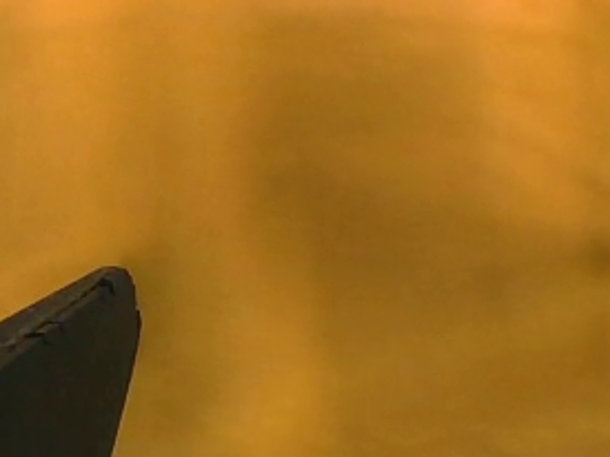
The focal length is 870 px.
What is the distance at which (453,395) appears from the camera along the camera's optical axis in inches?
6.40

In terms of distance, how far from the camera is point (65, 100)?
0.512 ft

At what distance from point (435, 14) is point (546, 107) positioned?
27 millimetres

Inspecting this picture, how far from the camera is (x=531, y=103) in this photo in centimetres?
15.8

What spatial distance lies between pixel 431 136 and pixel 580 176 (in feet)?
0.10

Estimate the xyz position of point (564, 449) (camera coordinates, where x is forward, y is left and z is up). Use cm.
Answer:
(16.1, -4.9, -4.1)

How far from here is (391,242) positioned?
16.1cm

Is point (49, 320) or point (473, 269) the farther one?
point (473, 269)

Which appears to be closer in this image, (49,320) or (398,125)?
(49,320)

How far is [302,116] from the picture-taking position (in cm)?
15.7

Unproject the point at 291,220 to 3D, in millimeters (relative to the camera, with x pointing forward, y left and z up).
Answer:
(160, 2, 2)

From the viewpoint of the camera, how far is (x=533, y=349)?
0.526 ft

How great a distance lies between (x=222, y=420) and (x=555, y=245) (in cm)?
6.9

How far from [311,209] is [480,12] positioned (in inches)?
1.89

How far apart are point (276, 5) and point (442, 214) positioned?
0.160 feet

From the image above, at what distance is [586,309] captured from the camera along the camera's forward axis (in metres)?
0.16

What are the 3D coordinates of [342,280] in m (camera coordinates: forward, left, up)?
(0.161, -0.007, -0.009)

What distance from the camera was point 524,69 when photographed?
157 millimetres

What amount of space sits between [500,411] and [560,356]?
0.050 ft

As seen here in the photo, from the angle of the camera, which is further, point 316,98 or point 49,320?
point 316,98

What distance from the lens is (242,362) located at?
0.16 metres
